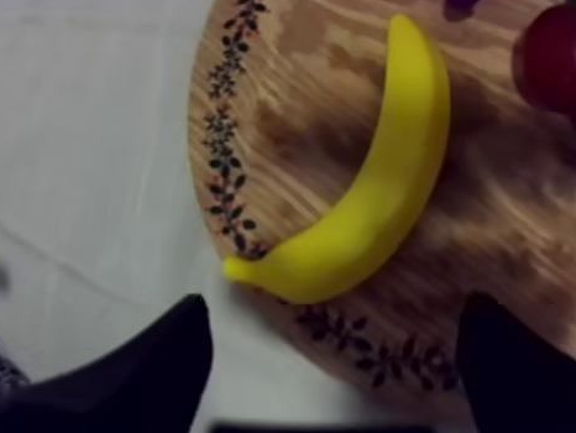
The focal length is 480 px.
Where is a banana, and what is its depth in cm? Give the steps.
Pixel: (320, 262)
Edges: (281, 297), (443, 63)
Size in pixels = sqrt((443 - 281)**2 + (297 - 63)**2) = 285 px
Real size ~ 12.6 cm
Distance = focal length * real size / size in pixels = 480 * 12.6 / 285 = 21.2 cm
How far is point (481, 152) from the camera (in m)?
0.22
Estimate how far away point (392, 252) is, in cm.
20.3
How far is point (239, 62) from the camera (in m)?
0.24
